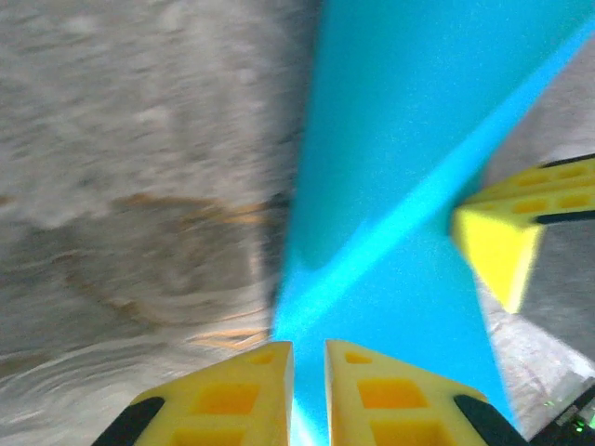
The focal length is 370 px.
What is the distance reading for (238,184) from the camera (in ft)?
0.292

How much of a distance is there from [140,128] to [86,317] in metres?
0.043

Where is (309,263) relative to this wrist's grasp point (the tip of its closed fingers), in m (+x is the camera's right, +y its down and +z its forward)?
(0.001, -0.023, 0.017)

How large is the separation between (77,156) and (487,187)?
5.73 inches

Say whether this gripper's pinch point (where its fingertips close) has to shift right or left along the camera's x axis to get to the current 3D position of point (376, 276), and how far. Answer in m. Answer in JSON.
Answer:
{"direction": "right", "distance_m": 0.025}

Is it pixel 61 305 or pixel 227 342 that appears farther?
pixel 227 342

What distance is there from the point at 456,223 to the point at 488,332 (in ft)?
0.322

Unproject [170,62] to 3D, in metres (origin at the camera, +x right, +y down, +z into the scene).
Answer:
(-0.026, -0.032, 0.071)

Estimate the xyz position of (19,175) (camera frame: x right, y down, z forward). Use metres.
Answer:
(-0.051, -0.009, 0.065)

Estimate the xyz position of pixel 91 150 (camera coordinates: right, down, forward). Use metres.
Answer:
(-0.040, -0.014, 0.070)

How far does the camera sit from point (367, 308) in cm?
13.2

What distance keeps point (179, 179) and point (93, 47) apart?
29mm

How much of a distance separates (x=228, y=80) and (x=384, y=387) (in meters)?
0.071

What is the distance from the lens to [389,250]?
12.7cm

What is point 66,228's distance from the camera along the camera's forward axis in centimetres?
7.2

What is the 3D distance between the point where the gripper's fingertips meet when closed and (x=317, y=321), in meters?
0.028

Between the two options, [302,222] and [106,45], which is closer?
[106,45]

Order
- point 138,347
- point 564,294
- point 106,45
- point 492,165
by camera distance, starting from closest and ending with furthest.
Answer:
point 106,45 → point 138,347 → point 564,294 → point 492,165

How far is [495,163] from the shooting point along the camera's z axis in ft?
0.486

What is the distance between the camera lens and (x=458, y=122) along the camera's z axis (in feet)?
0.405

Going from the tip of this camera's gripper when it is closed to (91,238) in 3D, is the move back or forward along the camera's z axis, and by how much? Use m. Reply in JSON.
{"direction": "back", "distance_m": 0.018}

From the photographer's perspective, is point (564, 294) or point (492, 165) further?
point (492, 165)

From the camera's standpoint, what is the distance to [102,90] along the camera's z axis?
0.220ft

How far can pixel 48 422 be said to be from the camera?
8.4cm

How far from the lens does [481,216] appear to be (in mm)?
127

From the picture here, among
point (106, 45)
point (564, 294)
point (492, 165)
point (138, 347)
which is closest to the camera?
point (106, 45)

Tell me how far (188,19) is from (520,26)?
116mm
